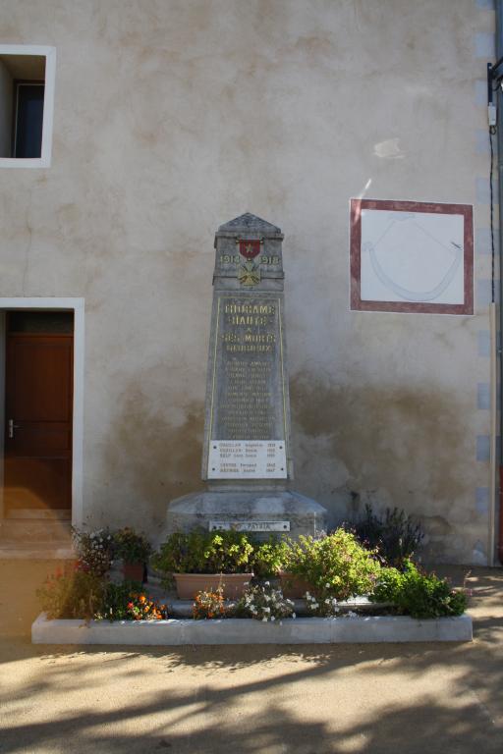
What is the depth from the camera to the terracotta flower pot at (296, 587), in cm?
484.8
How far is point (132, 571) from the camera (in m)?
5.438
